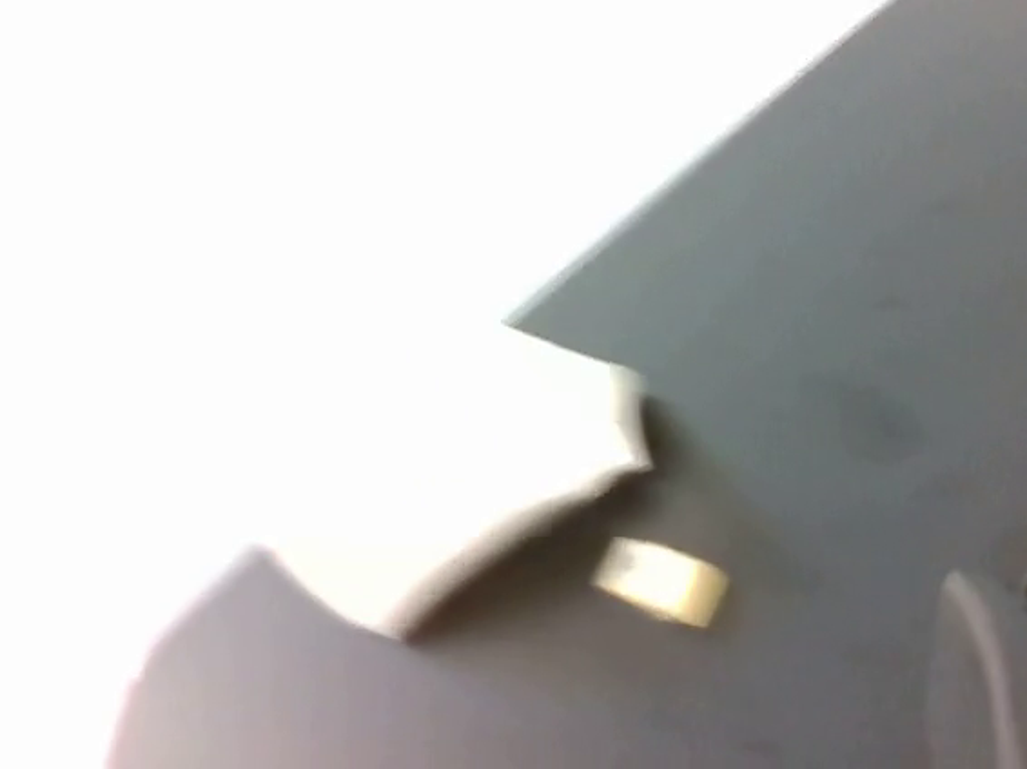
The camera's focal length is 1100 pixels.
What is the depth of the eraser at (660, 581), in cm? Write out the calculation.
Physical size ~ 2.6 cm
Opposite edges: (647, 614), (673, 550)
Size in pixels = sqrt((673 - 647)**2 + (614 - 550)**2) = 69 px
Distance = focal length * physical size / size in pixels = 1100 * 2.6 / 69 = 41.4 cm
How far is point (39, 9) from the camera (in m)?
0.615
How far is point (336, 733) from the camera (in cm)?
54.9
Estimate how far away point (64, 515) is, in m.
0.840
